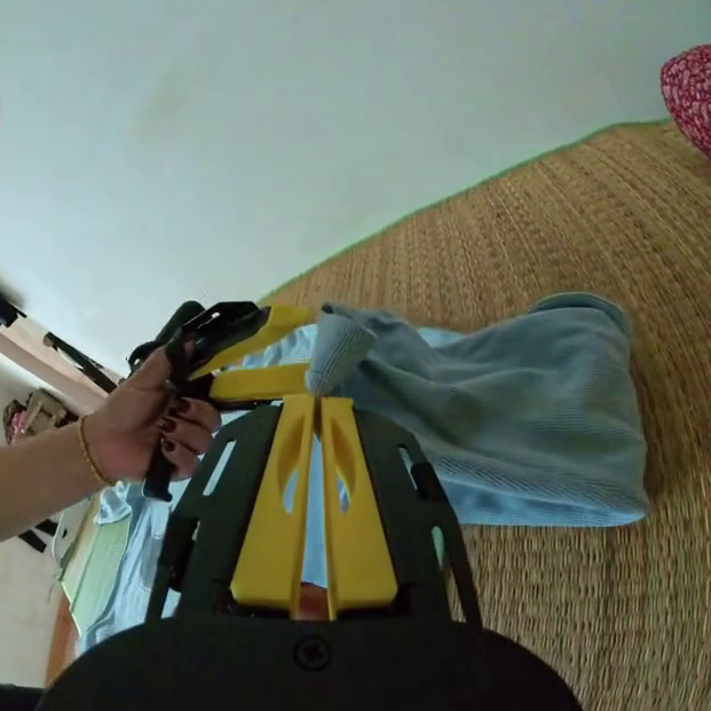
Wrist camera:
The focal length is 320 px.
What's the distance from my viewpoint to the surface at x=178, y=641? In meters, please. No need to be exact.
I'd estimate 0.03 m.
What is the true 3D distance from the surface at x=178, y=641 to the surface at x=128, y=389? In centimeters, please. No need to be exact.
Around 22 cm.
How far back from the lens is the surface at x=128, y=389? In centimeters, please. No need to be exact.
Somewhere near 20 cm.
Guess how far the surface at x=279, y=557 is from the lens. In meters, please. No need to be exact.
0.06 m, roughly.
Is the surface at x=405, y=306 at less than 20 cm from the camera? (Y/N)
N.
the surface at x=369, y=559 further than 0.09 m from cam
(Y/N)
N.
